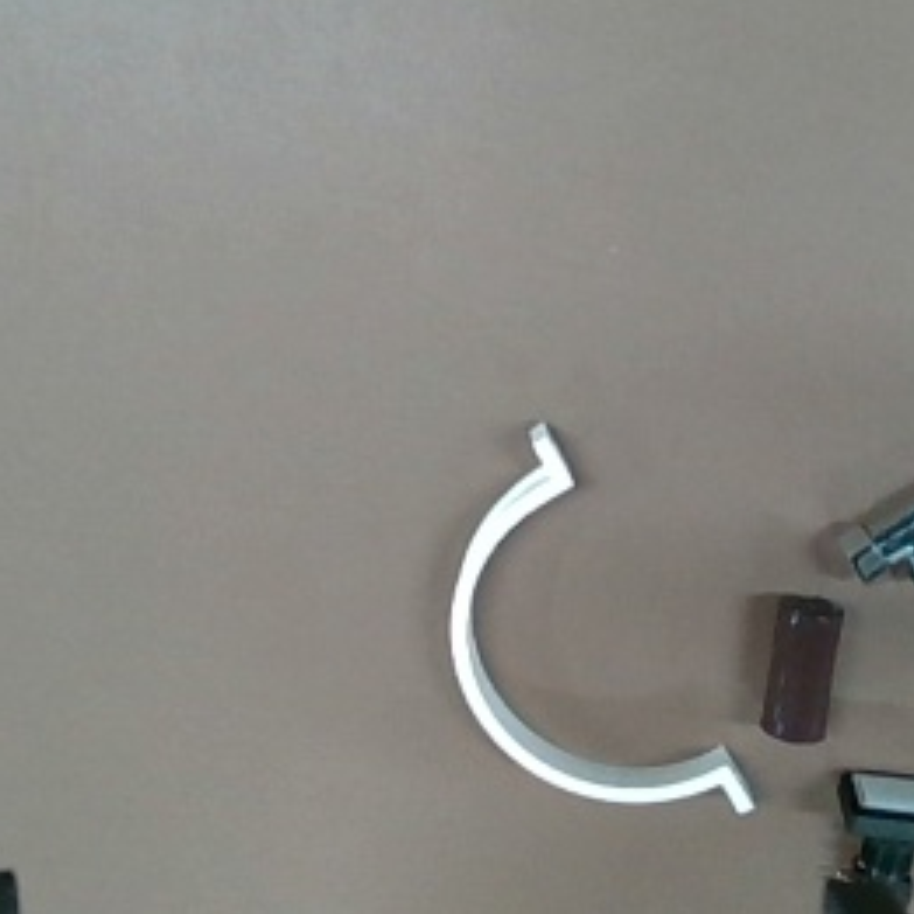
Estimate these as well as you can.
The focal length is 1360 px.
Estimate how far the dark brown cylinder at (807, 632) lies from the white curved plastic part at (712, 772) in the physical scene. About 7.8 centimeters
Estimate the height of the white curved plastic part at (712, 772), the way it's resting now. About 2.3 centimeters
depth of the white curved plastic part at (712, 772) About 61.4 centimeters
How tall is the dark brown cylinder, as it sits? About 2.4 centimeters
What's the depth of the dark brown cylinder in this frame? About 59.9 centimeters
